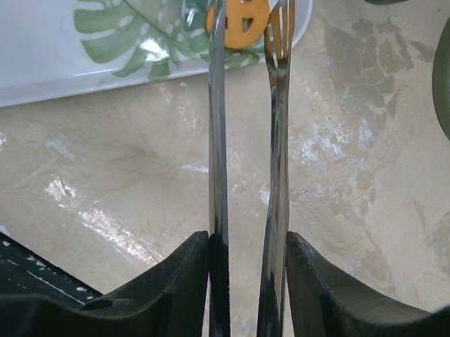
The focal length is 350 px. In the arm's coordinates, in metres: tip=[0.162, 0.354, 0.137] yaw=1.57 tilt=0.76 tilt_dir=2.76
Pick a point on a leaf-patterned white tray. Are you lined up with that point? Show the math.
Leaf-patterned white tray: at (41, 40)
Where the gripper would land, going straight down: (194, 193)
Offset right in the picture ≈ -0.093 m
Offset up in the picture ≈ 0.100 m
Picture right, in the arm's axes = (cos(yaw), sin(yaw)) = (cos(1.57), sin(1.57)) = (0.001, 1.000)
Picture up, in the arm's axes = (-sin(yaw), cos(yaw)) = (-1.000, 0.001)
Move = offset right * picture right + offset up * picture up = -0.093 * (0.001, 1.000) + 0.100 * (-1.000, 0.001) = (-0.100, -0.093) m
New position = tip + move = (0.162, 0.354) + (-0.100, -0.093) = (0.062, 0.261) m
Length of the move = sqrt((-0.100)^2 + (-0.093)^2) = 0.137 m
Lined up (within 0.02 m)? 0.137 >= 0.02, so no
